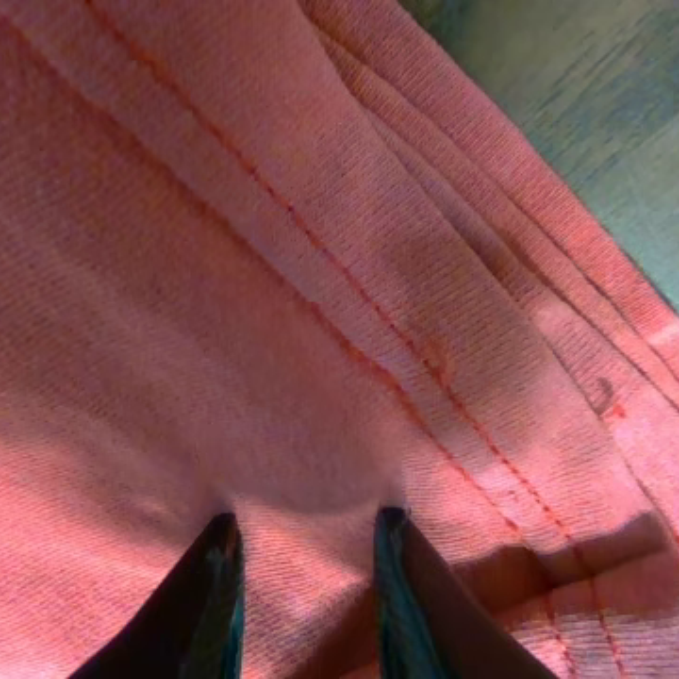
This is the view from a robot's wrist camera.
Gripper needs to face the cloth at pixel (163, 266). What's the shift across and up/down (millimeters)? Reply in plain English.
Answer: The lateral and vertical move bringing the gripper in line with the cloth is 17 millimeters to the left and 48 millimeters up.
